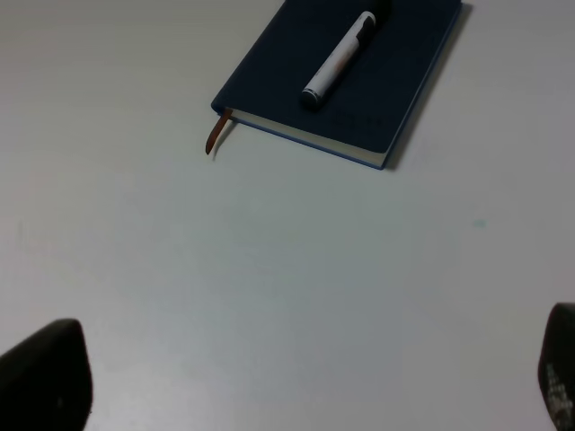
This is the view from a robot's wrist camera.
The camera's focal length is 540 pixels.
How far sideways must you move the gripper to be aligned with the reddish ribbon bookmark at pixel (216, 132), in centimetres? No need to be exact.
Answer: 6 left
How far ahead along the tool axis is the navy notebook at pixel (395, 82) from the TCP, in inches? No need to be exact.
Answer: 14
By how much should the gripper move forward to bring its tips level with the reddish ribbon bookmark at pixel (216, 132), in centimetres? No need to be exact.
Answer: 32
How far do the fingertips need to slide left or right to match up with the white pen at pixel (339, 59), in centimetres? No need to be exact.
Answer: 4 right
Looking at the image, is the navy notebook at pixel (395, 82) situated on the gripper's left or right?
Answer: right
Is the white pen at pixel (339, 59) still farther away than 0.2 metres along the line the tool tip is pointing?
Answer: Yep
